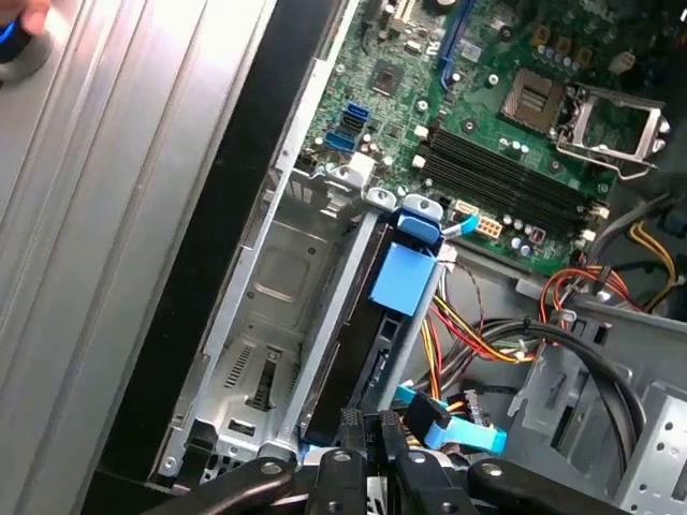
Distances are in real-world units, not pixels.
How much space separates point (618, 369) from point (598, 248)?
0.11m

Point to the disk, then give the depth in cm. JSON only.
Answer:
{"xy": [361, 354], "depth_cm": 18.4}

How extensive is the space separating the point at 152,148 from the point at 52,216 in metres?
0.09

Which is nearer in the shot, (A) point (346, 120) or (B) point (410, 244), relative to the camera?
(B) point (410, 244)

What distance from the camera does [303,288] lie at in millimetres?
331

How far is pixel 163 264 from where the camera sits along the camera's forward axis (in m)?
0.33

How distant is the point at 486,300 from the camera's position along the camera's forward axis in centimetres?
34.3

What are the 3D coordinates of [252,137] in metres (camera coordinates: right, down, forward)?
(-0.033, -0.046, 0.154)

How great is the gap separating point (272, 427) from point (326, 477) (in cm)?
10.2

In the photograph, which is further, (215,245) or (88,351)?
(88,351)

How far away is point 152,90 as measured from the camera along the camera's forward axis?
317 mm

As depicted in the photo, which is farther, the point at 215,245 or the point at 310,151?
the point at 310,151

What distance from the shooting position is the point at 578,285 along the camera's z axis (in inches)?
12.64

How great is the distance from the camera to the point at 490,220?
1.031 ft

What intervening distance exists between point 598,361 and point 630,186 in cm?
16.5

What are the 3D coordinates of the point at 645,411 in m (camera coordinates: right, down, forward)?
(0.166, 0.081, 0.230)

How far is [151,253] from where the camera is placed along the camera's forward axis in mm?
325

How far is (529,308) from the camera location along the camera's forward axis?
34.6 centimetres
